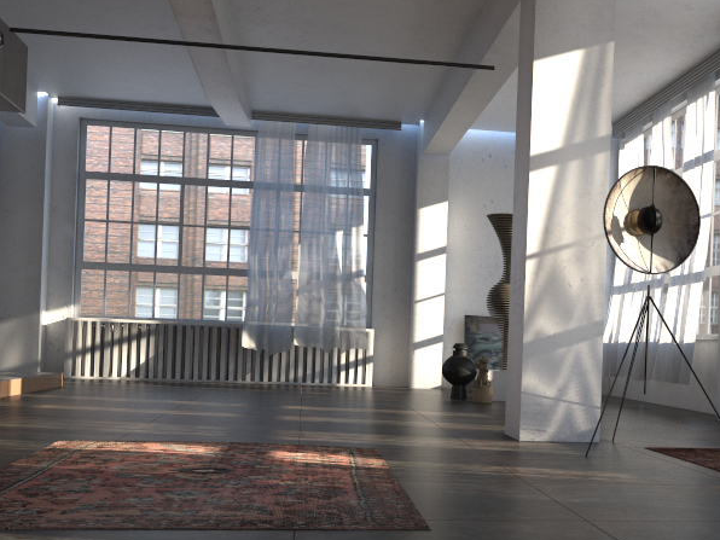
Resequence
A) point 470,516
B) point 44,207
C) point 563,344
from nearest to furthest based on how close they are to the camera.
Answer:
1. point 470,516
2. point 563,344
3. point 44,207

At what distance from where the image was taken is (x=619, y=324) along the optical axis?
14289 millimetres

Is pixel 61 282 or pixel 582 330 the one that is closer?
pixel 582 330

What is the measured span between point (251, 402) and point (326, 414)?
5.58ft

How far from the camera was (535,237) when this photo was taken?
24.6ft

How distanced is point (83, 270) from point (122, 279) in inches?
21.5

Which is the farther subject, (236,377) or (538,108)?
(236,377)

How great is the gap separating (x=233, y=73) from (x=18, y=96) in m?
2.47

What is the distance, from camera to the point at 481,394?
40.3 ft

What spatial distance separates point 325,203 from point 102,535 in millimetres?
12800

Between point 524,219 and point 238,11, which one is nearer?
point 524,219

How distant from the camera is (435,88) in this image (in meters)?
14.0

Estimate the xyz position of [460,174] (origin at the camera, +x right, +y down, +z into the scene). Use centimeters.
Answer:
(155, -147, 1655)

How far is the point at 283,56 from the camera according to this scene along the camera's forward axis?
42.5 ft

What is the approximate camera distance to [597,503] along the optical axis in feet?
14.6

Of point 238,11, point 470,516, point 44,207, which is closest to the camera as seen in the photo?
point 470,516

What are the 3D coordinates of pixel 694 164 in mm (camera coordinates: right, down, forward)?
(3874, -1239, 12191)

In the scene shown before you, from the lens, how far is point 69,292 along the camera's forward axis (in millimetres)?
16147

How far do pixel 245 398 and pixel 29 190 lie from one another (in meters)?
5.73

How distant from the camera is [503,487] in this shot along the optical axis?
4904 millimetres

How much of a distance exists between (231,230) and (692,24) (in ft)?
26.0

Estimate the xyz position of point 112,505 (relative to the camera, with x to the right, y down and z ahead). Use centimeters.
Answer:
(-92, 89, 414)

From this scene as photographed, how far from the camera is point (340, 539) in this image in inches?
139
